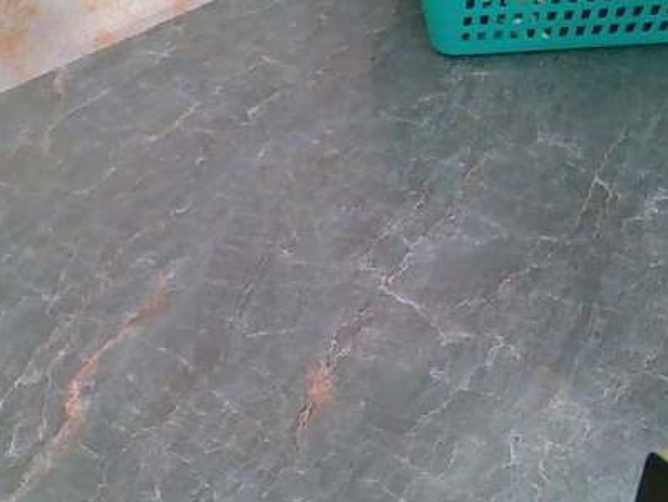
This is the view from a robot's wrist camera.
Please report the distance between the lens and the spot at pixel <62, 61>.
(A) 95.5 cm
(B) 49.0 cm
B
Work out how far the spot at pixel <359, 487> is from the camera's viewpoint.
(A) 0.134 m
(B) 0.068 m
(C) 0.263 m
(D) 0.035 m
C
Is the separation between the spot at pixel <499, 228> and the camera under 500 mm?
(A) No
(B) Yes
B
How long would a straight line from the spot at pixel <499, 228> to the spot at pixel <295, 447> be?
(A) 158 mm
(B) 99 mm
A
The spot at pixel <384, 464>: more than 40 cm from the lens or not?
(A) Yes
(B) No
B
